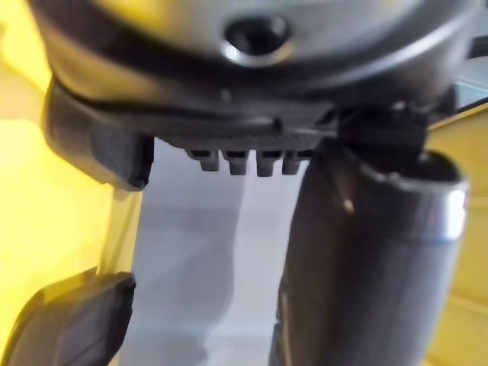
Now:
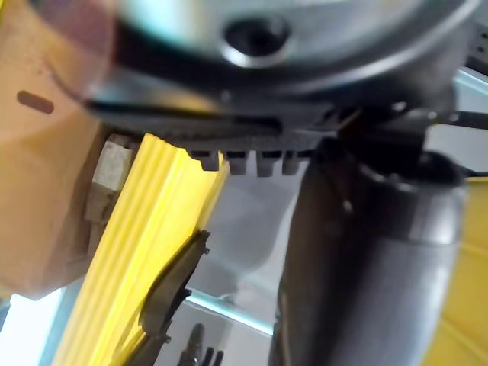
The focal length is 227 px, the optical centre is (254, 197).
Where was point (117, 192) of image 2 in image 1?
out of view
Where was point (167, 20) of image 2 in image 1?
moved
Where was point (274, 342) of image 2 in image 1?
on the gripper
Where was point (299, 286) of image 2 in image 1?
on the gripper
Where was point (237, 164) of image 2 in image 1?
on the gripper
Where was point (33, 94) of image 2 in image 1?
out of view
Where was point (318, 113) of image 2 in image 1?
on the gripper
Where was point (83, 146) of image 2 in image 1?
out of view
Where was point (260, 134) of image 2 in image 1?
on the gripper
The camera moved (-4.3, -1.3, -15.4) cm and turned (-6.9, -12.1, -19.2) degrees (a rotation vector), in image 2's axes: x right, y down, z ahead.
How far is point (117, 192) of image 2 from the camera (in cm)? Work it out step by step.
Match in image 1: out of view, so can't triangulate
Depth by eye ~ 48.2 cm
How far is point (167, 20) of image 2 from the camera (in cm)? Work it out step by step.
Match in image 1: it moved, so can't triangulate
Depth by eye ~ 4.0 cm
